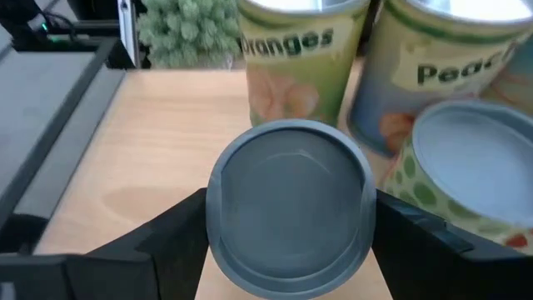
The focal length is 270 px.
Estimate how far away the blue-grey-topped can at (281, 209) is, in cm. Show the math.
Physical span: about 5.7 cm
Edge pixels: (206, 209), (374, 209)
Apparent span = 374 - 206 = 168 px
Depth = focal length * physical span / apparent span = 270 * 5.7 / 168 = 9.2 cm
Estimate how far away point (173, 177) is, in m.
0.186
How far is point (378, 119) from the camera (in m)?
0.166
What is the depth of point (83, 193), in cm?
18.2
